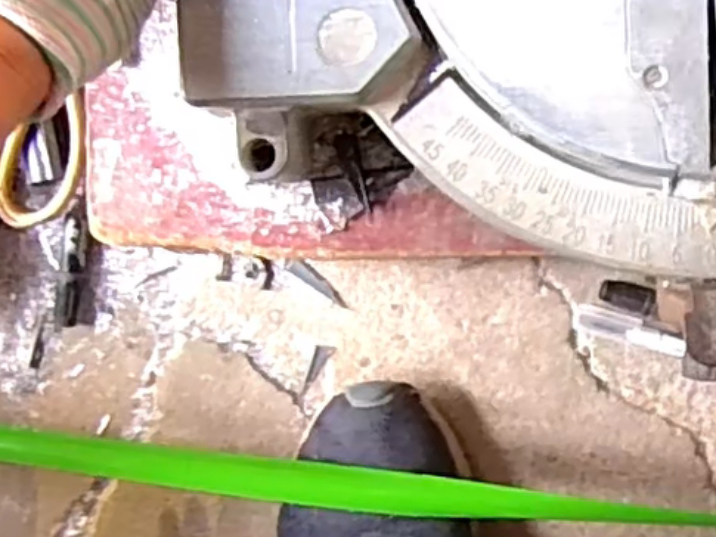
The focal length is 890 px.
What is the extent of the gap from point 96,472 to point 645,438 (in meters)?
0.317

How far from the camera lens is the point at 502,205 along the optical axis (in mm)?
410

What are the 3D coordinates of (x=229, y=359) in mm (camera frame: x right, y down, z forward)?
(-74, 51, 525)

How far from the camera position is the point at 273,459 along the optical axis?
52.5cm

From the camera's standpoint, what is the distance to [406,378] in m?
0.513

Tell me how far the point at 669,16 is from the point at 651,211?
0.286 ft

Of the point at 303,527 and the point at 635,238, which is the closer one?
the point at 635,238

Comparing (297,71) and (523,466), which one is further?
(523,466)

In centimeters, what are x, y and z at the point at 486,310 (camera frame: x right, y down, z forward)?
(7.4, 2.3, 50.6)

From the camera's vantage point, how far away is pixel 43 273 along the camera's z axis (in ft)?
1.748

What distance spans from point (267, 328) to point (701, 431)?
25.4 centimetres

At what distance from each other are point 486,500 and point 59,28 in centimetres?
34.5

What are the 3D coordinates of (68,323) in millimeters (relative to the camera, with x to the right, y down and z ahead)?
(-171, 31, 537)

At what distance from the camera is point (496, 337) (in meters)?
0.507

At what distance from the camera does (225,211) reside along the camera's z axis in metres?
0.484

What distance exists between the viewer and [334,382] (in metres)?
0.523

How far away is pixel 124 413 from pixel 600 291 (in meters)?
0.288

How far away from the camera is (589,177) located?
1.328 feet

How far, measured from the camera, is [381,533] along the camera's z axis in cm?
47.4

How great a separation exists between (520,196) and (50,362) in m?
0.306
